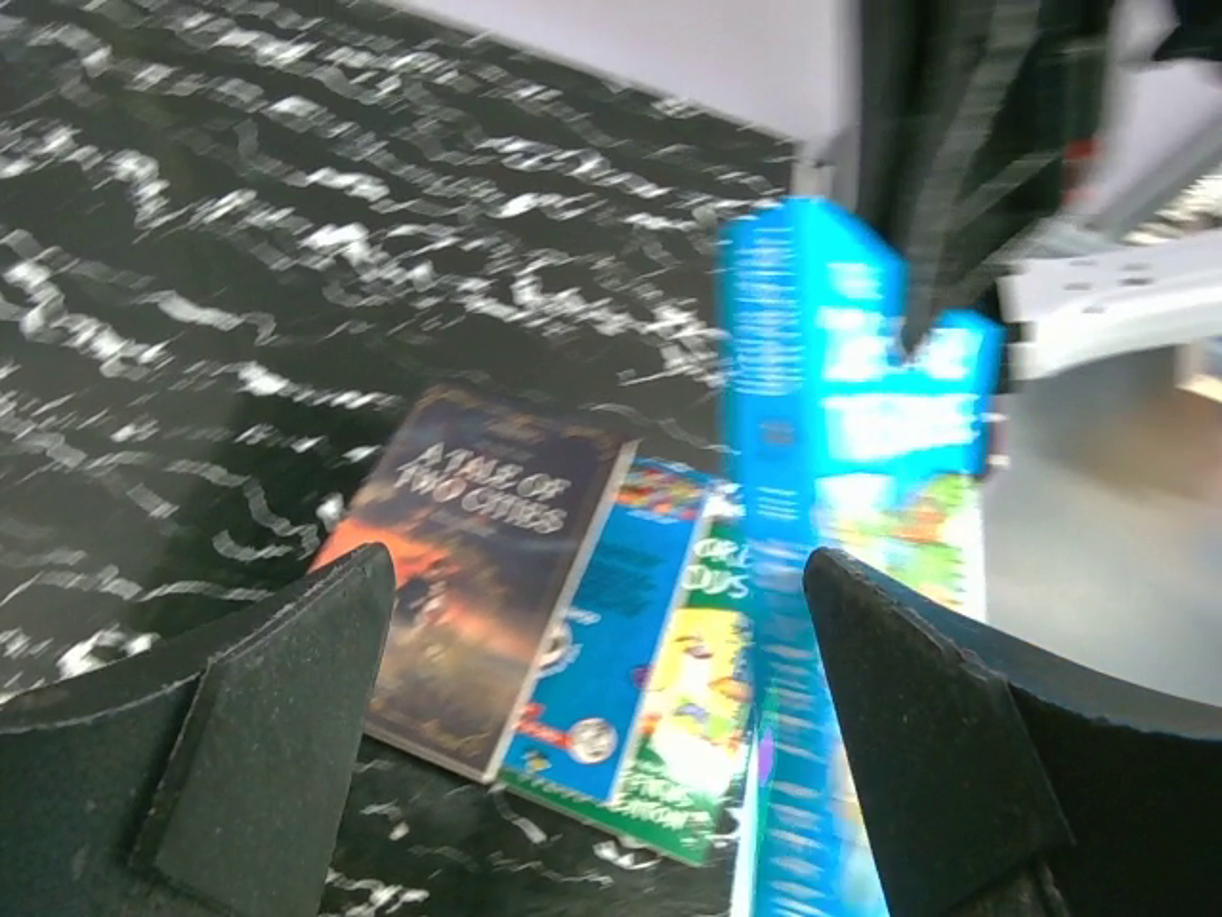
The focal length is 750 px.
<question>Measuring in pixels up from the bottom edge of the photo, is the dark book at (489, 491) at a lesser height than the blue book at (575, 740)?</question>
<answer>no</answer>
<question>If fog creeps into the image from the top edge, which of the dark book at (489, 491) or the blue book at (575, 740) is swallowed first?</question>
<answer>the dark book</answer>
